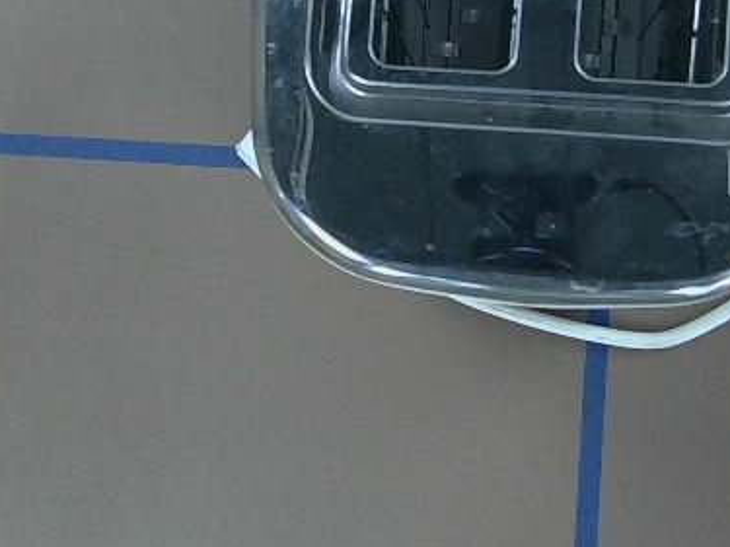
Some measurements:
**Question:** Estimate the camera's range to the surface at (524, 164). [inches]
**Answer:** The surface at (524, 164) lies at roughly 8.7 inches from the camera.

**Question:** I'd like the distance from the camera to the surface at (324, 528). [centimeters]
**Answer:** From where the picture was taken, the surface at (324, 528) is about 41.7 centimeters away.

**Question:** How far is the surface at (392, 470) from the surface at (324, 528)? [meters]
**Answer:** The vector from the surface at (392, 470) to the surface at (324, 528) has a length of 0.040 meters.

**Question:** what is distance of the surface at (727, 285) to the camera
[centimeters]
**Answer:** In this image, the depth of the surface at (727, 285) is roughly 21.9 centimeters.

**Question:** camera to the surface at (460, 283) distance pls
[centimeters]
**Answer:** Looking through the camera, the surface at (460, 283) is about 22.9 centimeters away.

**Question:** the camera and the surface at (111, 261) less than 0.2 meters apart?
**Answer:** Nope

